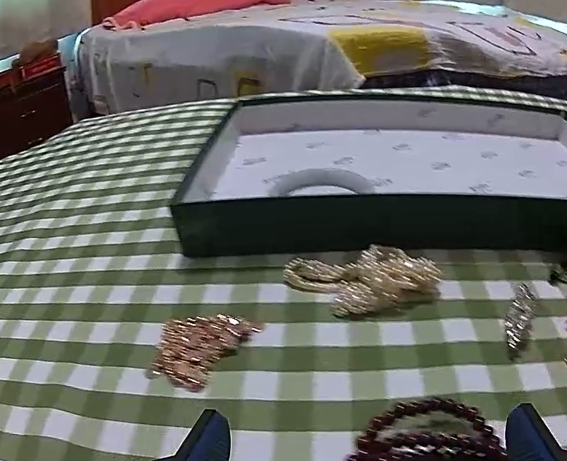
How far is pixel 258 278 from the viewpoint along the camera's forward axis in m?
0.228

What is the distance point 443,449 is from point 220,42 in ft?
3.040

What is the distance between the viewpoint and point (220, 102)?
54.8cm

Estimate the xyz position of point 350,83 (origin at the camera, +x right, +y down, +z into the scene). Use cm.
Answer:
(9.6, -23.1, 64.6)

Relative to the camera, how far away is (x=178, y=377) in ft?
0.571

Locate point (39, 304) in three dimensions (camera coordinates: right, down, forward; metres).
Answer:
(-0.152, 0.037, 0.232)

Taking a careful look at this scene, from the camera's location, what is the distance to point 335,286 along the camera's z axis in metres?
0.214

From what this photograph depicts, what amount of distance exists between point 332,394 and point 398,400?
2.6 cm

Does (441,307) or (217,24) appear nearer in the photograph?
(441,307)

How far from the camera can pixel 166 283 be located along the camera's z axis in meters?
0.234

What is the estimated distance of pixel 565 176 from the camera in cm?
31.4

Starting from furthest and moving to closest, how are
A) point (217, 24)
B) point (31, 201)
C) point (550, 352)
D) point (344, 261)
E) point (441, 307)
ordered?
point (217, 24) > point (31, 201) > point (344, 261) > point (441, 307) > point (550, 352)

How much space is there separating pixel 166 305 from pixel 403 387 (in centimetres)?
12.6

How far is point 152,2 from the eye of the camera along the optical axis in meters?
2.008

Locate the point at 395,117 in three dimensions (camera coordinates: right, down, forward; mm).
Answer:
(104, -112, 402)

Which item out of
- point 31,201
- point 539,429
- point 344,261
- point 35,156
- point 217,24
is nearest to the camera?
point 539,429

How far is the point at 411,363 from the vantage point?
0.555 feet

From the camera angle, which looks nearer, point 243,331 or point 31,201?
point 243,331

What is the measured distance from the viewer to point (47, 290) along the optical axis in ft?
0.795

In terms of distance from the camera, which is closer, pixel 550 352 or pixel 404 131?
pixel 550 352

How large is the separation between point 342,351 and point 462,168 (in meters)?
0.215

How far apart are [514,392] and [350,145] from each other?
0.270 metres

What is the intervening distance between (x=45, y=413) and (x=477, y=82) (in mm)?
968
